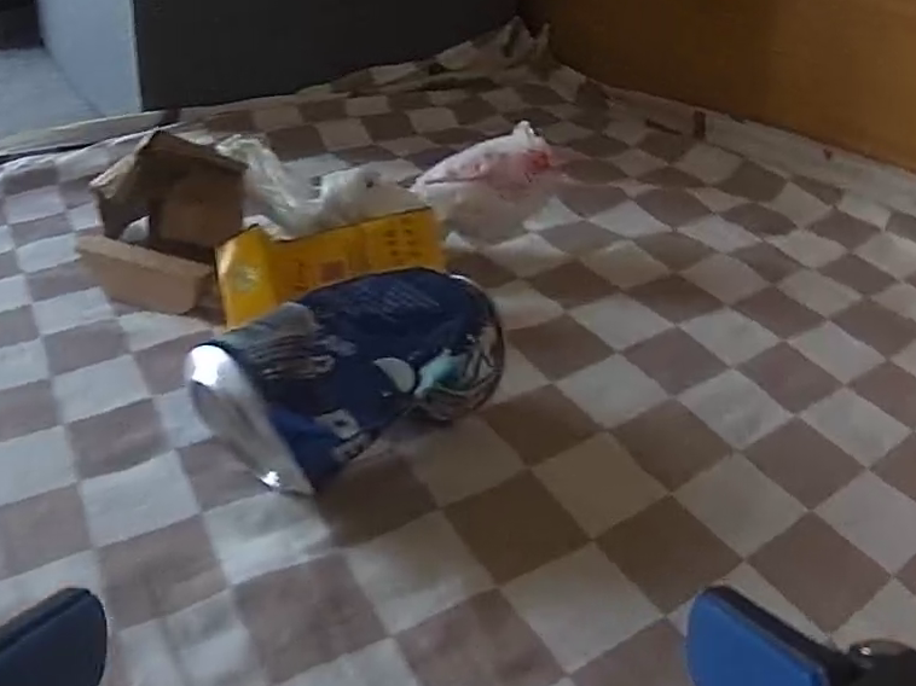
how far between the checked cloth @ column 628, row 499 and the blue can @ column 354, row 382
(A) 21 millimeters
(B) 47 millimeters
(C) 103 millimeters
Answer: (C) 103 millimeters
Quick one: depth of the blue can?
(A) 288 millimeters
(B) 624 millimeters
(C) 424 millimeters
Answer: (A) 288 millimeters
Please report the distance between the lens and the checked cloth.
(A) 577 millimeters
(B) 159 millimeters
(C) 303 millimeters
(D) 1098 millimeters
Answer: (C) 303 millimeters
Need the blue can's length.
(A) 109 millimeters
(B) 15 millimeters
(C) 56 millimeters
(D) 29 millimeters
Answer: (A) 109 millimeters
